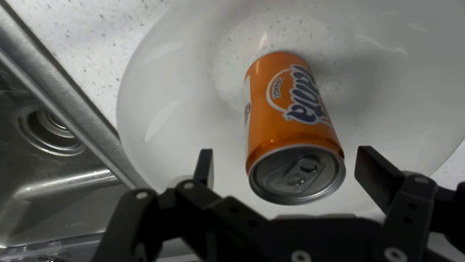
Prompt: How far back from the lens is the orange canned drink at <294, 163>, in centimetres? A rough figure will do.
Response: 14 centimetres.

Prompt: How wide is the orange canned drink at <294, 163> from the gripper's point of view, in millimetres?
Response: 51 millimetres.

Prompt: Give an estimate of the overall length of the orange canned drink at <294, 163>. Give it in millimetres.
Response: 112 millimetres.

